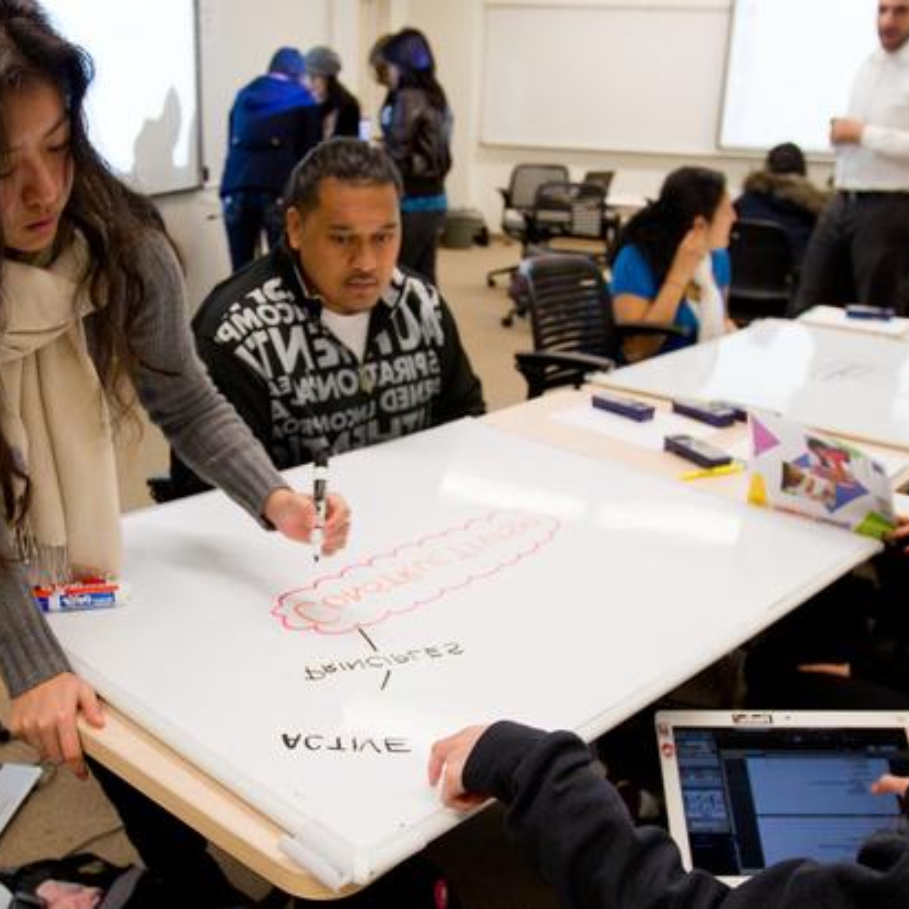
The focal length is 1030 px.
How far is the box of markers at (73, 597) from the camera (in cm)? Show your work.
Opposite edges: (35, 600), (125, 590)
Real size ≈ 12.1 cm
Size in the image = √((125 − 35)² + (600 − 590)²) = 91 px
Depth = focal length × real size / size in the image = 1030 × 12.1 / 91 = 137.0 cm
